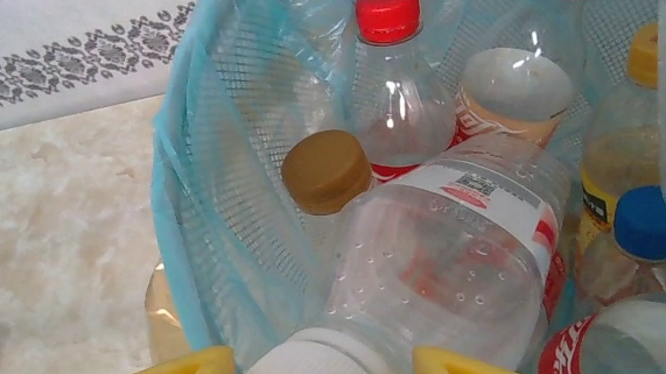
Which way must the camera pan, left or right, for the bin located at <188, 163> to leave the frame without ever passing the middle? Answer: Right.
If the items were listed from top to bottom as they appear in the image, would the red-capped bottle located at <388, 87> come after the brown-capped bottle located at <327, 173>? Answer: No.
